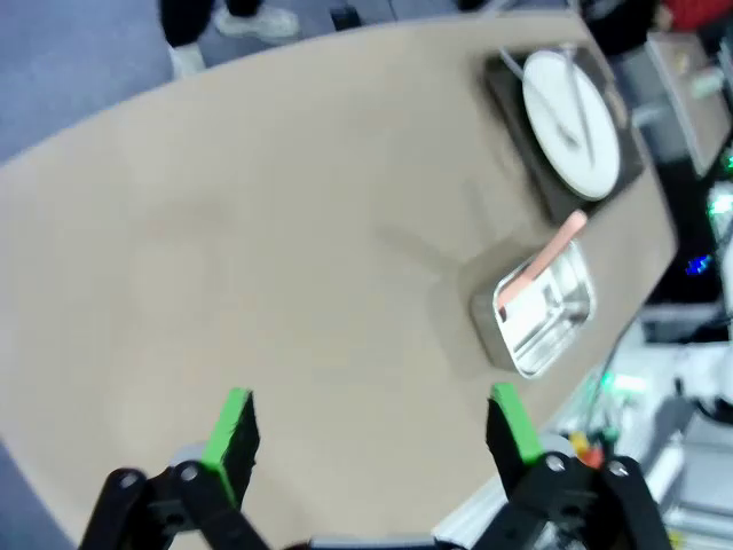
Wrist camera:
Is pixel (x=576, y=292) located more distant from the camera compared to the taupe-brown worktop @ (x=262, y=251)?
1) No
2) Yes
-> 2
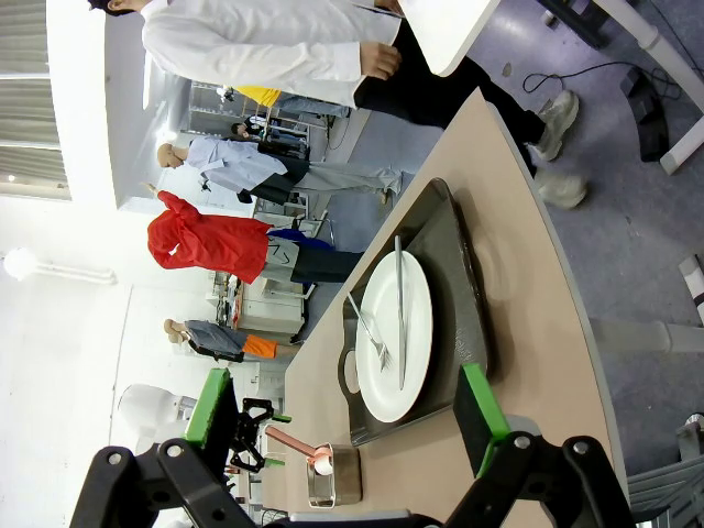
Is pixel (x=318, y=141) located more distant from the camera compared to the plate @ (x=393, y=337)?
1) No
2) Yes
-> 2
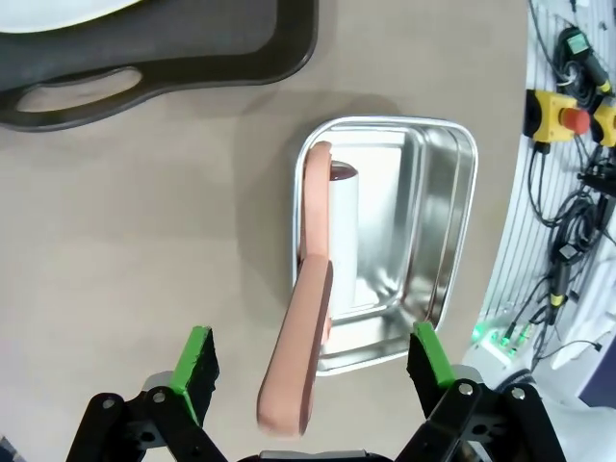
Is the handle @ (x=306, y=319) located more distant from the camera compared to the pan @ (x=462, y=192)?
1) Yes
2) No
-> 2
